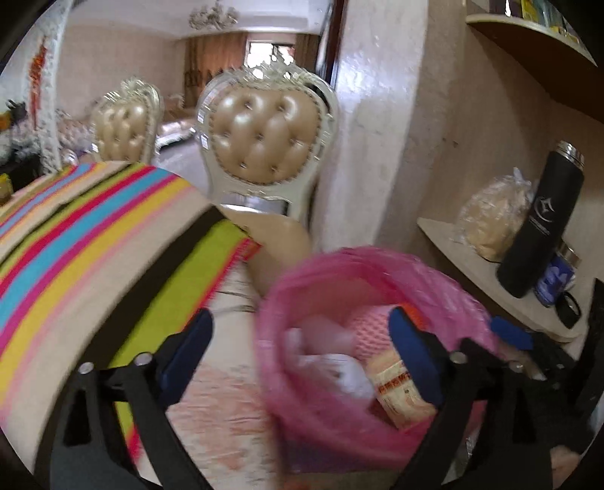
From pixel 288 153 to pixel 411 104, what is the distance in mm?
608

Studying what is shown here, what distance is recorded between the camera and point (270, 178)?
894 mm

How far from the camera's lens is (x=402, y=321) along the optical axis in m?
0.093

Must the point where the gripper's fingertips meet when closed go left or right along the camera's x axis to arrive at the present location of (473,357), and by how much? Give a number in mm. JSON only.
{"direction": "right", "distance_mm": 63}

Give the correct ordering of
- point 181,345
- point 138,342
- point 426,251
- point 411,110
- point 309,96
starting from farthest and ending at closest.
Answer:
1. point 309,96
2. point 426,251
3. point 411,110
4. point 138,342
5. point 181,345

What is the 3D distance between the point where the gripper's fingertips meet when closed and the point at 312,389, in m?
0.062

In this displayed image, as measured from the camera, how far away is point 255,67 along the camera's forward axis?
714 millimetres

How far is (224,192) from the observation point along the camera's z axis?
89.1 cm

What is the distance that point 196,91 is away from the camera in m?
4.074

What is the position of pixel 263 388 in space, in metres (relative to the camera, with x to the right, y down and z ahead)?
(-0.028, 0.103, 0.147)

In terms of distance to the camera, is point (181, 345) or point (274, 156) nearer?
point (181, 345)

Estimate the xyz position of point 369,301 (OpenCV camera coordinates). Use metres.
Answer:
(0.085, 0.067, 0.279)

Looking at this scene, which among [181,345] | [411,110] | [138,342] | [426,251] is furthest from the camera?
[426,251]

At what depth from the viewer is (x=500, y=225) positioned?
24.5 centimetres

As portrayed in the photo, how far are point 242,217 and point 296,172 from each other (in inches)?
10.93

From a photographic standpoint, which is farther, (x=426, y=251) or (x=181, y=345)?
(x=426, y=251)

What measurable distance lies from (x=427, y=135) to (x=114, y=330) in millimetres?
465

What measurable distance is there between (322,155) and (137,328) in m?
0.815

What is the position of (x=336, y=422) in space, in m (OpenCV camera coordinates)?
(0.022, 0.110, 0.115)

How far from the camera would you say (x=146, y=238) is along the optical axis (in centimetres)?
26.7

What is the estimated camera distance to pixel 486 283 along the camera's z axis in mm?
240

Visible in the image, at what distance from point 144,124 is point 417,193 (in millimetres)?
1235

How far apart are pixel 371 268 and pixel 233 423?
8.49 inches

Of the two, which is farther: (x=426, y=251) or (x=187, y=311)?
(x=426, y=251)

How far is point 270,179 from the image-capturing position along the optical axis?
35.44 inches

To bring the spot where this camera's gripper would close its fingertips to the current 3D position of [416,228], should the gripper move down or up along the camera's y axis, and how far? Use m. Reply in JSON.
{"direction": "up", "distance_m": 0.069}

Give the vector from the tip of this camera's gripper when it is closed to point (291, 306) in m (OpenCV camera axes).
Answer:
(-0.009, 0.016, 0.068)
